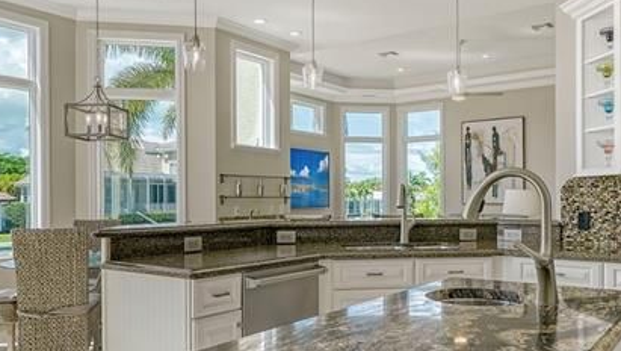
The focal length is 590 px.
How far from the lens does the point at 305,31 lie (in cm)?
671

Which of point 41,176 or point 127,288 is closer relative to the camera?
point 127,288

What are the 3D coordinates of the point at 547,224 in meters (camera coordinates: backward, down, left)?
(-1.45, 0.12, -0.60)

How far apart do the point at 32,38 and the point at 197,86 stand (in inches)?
62.0

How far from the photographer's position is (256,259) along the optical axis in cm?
315

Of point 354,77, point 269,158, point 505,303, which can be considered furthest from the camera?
point 354,77

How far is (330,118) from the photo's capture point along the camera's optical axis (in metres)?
9.97

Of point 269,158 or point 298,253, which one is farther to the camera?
point 269,158

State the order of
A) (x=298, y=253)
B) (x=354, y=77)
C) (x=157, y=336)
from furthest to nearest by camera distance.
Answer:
(x=354, y=77), (x=298, y=253), (x=157, y=336)

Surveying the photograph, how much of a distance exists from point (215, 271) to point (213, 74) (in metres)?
3.84

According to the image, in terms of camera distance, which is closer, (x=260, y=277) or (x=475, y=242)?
(x=260, y=277)

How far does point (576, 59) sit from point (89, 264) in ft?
11.6

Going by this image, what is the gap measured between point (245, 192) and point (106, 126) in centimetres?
215

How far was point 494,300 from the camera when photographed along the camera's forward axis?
1814mm

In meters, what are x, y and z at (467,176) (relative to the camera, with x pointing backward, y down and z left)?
(-9.17, 0.02, -2.51)

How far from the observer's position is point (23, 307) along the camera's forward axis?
12.4 feet

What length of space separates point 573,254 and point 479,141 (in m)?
6.16

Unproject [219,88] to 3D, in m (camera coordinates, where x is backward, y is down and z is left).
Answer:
(-6.28, -0.91, 0.93)

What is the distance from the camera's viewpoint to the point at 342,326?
140cm

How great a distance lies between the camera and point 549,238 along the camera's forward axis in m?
1.45

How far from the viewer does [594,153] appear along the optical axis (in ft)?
10.9

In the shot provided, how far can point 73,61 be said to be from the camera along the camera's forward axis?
6.03 meters

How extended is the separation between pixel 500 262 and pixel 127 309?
208cm
